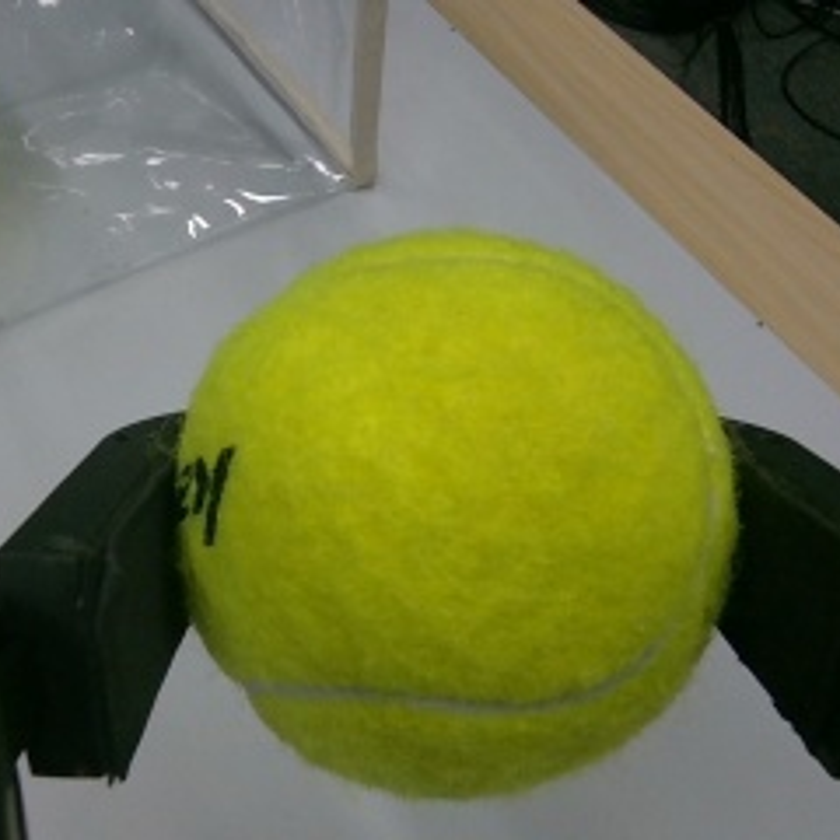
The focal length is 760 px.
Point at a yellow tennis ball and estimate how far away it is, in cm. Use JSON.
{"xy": [456, 470], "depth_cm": 7.1}
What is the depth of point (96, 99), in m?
0.317
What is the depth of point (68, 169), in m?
0.297
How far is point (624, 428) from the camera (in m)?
0.073
